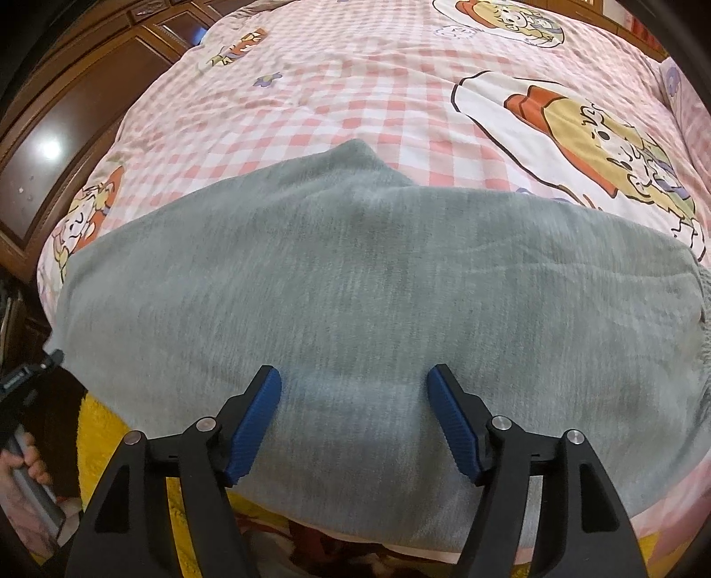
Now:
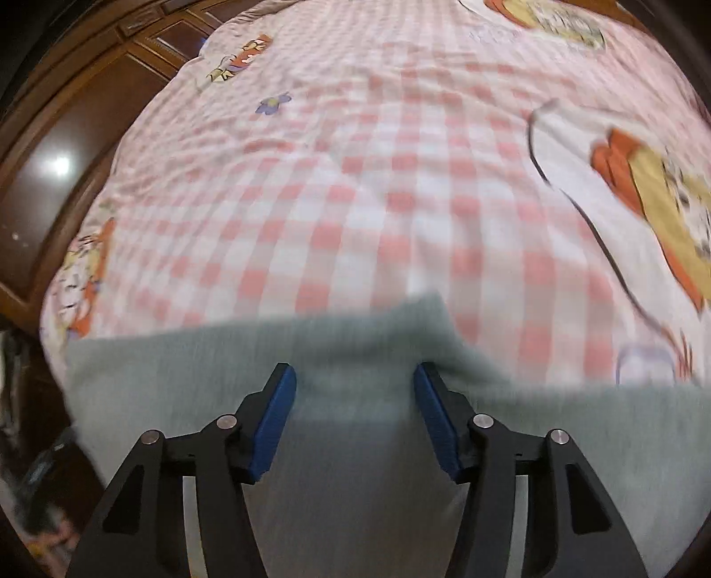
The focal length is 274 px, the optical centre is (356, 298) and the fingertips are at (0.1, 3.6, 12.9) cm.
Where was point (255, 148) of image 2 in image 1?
[253, 105]
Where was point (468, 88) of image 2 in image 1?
[417, 65]
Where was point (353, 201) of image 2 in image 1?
[319, 124]
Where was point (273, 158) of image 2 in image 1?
[267, 110]
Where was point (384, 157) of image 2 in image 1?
[344, 104]
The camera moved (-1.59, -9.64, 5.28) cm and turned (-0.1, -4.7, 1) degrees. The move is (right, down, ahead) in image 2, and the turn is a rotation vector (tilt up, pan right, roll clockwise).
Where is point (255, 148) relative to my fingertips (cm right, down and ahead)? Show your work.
Match in image 1: (253, 105)
Lens distortion: too large to triangulate
Estimated depth ≈ 21.9 cm
Right of the camera ≈ -9.6 cm
Down from the camera ≈ -14.3 cm
From the fingertips = (right, down, depth) − fingertips = (-9.6, -14.3, 21.9) − (0.1, 3.6, 12.9) = (-9.7, -17.9, 9.0) cm
Would the fingertips close on that exact spot? no
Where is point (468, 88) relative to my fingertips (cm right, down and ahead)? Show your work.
Match in image 1: (417, 65)
Lens distortion: too large to triangulate
Estimated depth ≈ 18.7 cm
Right of the camera ≈ 10.7 cm
Down from the camera ≈ -20.1 cm
From the fingertips = (right, down, depth) − fingertips = (10.7, -20.1, 18.7) − (0.1, 3.6, 12.9) = (10.6, -23.7, 5.8) cm
Would the fingertips close on that exact spot? no
